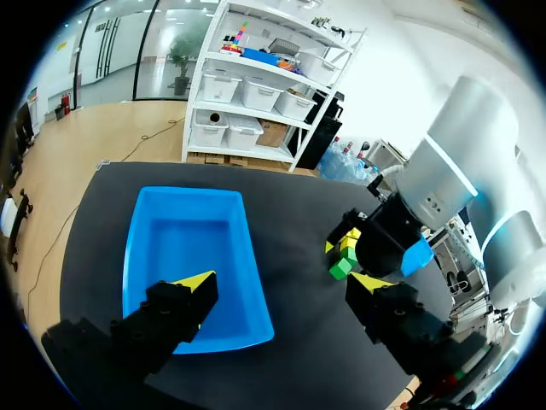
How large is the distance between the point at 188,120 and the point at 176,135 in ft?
1.928

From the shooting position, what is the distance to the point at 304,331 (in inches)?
9.47

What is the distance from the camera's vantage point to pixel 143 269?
195 millimetres

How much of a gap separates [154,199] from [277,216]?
0.249 m

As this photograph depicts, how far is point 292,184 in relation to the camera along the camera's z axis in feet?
1.600

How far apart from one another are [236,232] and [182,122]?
2151 mm

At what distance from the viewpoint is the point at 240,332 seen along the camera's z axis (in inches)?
8.18

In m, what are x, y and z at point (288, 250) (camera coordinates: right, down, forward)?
(0.014, 0.080, 0.339)

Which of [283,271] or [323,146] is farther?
[323,146]

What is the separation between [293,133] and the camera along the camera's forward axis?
1875mm

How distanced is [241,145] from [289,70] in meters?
0.807

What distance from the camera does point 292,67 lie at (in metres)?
1.189

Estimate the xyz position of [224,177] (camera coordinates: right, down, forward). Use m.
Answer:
(-0.132, -0.074, 0.400)

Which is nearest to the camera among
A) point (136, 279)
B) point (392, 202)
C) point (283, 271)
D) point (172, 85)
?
point (136, 279)

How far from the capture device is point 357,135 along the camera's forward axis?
2406 mm

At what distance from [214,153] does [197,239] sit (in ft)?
4.504

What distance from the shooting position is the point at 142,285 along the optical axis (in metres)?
0.176

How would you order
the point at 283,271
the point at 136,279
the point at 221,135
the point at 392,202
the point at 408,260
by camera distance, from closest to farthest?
the point at 136,279 < the point at 392,202 < the point at 283,271 < the point at 408,260 < the point at 221,135

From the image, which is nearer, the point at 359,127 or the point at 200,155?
the point at 200,155

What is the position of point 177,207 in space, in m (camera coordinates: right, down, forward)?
(-0.174, -0.003, 0.265)

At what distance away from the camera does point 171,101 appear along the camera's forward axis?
202.0 cm

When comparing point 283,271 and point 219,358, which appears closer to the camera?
point 219,358

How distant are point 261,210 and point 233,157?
4.678 ft
